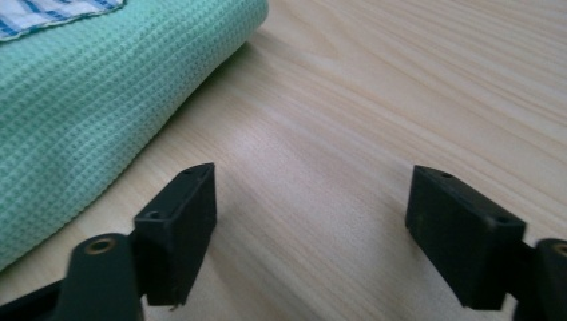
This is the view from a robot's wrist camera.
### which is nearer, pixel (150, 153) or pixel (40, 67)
Pixel (40, 67) is in front.

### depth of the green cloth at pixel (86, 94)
Roughly 96mm from the viewpoint.

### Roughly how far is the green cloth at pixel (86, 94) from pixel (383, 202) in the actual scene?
Roughly 111mm.

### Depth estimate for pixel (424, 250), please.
I'd estimate 83mm.

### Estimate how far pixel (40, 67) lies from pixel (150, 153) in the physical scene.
roughly 46mm

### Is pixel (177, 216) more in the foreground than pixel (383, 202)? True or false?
true

